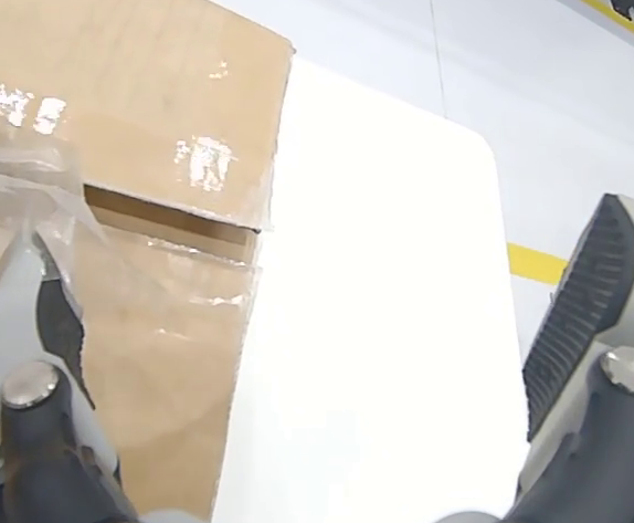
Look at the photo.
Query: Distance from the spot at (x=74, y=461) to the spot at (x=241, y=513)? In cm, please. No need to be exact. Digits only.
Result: 28
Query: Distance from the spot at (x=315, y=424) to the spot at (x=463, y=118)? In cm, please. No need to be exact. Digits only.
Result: 134
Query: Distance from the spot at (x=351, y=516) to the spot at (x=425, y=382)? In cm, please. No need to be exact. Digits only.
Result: 11
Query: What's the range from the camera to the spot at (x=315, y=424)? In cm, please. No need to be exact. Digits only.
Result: 36
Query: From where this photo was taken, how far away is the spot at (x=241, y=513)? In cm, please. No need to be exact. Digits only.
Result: 33
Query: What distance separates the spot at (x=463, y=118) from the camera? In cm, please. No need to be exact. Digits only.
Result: 154
